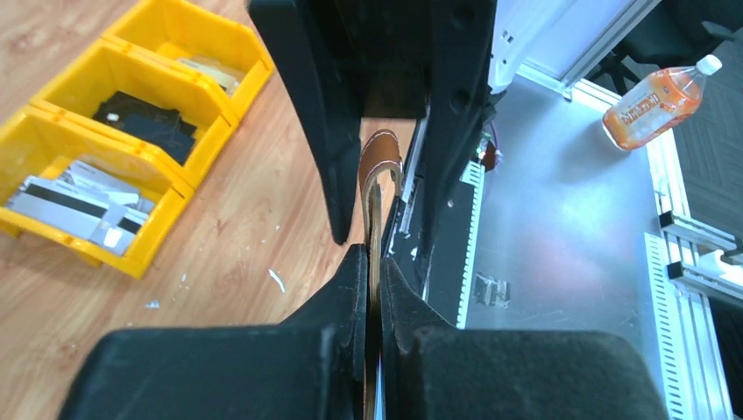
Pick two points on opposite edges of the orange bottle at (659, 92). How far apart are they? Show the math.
Real size ~ 10.4 cm
Edges: (648, 75), (679, 121)
Apparent size = sqrt((679 - 648)**2 + (121 - 75)**2) = 55 px
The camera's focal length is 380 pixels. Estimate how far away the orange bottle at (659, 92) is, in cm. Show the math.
Distance = focal length * real size / apparent size = 380 * 10.4 / 55 = 71.9 cm
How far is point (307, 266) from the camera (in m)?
0.488
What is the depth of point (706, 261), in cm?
69.9
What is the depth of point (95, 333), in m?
0.390
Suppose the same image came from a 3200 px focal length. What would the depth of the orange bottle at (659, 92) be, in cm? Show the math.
Distance = focal length * real size / apparent size = 3200 * 10.4 / 55 = 605.1 cm
